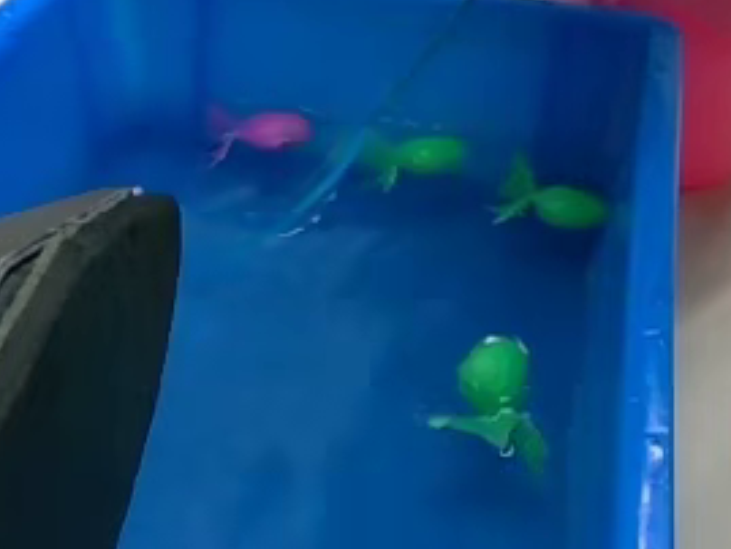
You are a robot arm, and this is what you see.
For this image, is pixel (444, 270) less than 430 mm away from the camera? yes
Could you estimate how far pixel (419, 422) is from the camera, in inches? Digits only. 10.6
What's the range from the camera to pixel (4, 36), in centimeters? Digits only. 29.1
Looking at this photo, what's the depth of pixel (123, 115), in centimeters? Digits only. 35.3
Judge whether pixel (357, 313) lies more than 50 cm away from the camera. no
